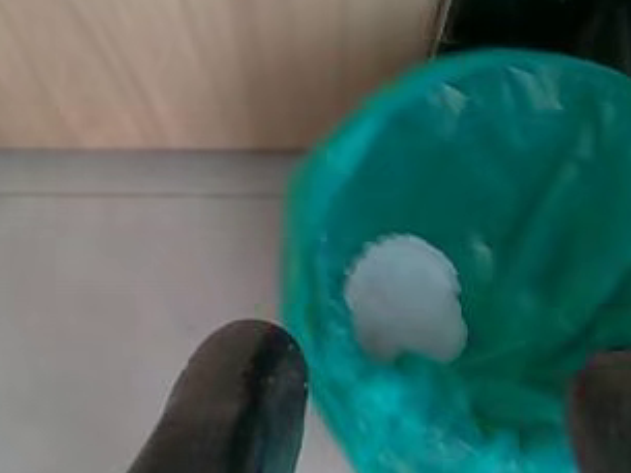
Of pixel x=425, y=397 and the teal-lined bin at x=518, y=265, the one in front from the camera's view is pixel x=425, y=397.
The 3D distance between pixel x=425, y=397 and the teal-lined bin at x=518, y=265 comes to 7 inches.
Along the camera's viewing axis, pixel x=334, y=85 is 26 inches out.
The camera sees pixel x=483, y=438 at a depth of 19 inches.
